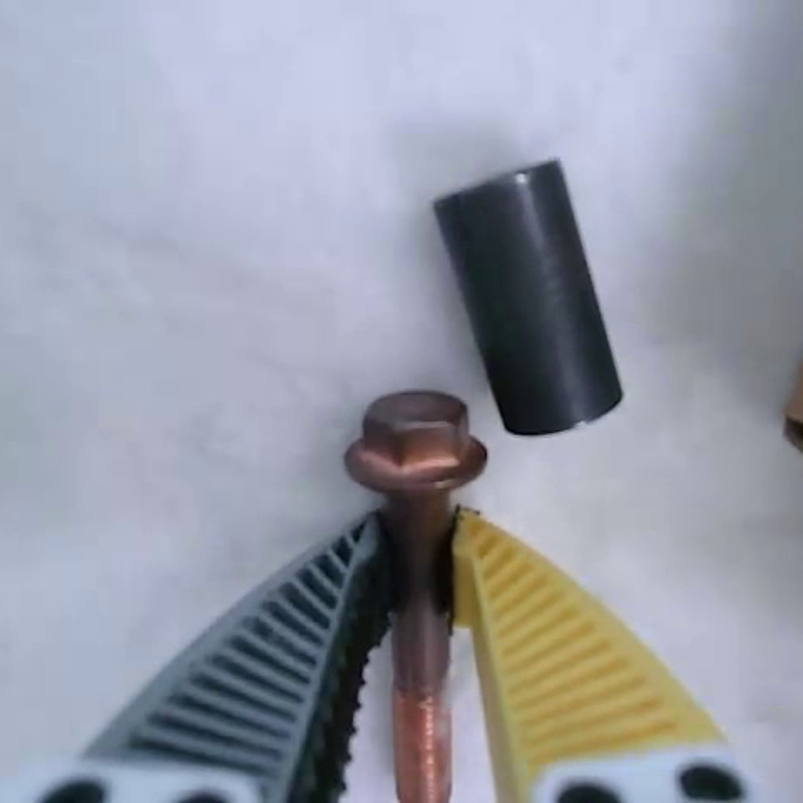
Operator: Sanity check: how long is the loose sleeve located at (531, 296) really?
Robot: About 3.9 cm.
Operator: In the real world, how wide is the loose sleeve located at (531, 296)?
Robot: About 2.0 cm across.
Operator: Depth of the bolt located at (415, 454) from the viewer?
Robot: 11.3 cm.
